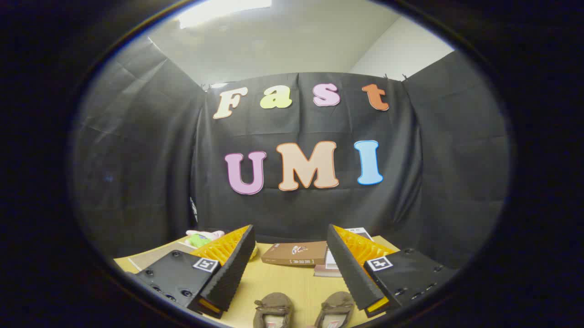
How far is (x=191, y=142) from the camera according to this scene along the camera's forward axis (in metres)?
0.98

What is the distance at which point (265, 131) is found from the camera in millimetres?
961

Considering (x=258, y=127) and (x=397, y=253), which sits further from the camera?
(x=258, y=127)

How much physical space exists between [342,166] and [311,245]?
54.8 cm

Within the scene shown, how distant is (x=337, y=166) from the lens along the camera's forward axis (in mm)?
877

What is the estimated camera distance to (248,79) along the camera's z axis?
3.446ft

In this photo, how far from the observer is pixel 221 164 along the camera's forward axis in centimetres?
98.8

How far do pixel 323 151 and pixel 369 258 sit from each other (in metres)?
0.85

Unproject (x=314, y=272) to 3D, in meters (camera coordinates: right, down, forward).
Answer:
(0.070, 0.433, 0.424)

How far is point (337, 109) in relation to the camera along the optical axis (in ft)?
2.99

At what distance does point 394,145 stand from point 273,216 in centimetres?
95.4

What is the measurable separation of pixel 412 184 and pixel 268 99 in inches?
48.58

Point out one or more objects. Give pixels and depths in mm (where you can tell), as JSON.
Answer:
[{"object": "flat brown storage box", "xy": [294, 253], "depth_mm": 529}, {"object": "yellow table", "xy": [282, 282]}]

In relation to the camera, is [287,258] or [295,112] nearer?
[287,258]

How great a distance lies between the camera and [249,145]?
3.176 feet

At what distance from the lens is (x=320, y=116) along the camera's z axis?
0.92 metres

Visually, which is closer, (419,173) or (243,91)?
(419,173)

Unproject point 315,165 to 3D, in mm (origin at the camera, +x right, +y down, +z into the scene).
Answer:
(117, -29, 894)
